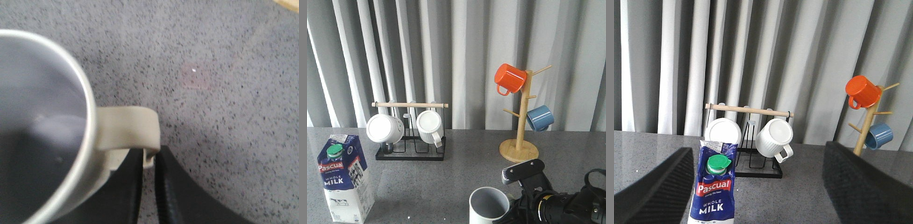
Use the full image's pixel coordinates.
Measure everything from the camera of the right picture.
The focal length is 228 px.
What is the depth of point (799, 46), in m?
0.750
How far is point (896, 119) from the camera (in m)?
0.924
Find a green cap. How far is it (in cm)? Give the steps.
Location: (718, 163)
Edge pixels: (706, 163), (728, 165)
Span in the image = sqrt((728 - 706)^2 + (165 - 163)^2) = 22 px
Physical span: about 3.4 cm
Distance = focal length * physical span / span in the image = 228 * 3.4 / 22 = 35.2 cm
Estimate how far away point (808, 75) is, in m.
0.823
